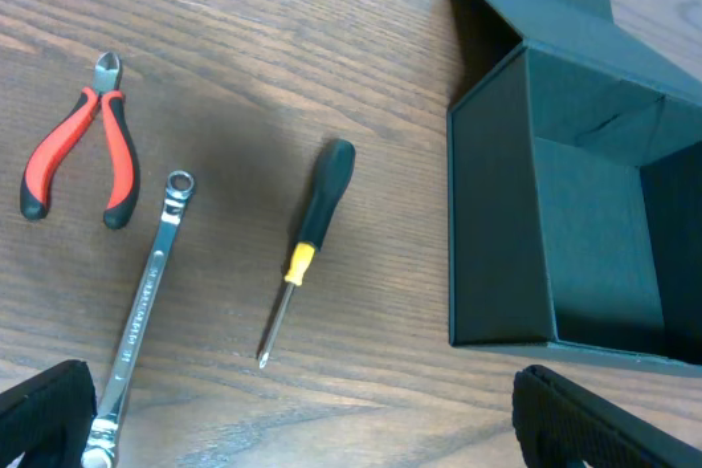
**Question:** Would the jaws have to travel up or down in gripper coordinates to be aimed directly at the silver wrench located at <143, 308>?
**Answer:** down

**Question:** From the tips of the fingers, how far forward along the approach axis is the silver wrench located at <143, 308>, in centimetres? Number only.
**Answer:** 11.5

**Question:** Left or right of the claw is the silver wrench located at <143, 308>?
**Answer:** left

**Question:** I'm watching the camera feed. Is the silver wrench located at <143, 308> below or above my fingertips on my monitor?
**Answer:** above

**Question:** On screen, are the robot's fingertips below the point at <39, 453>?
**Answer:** no

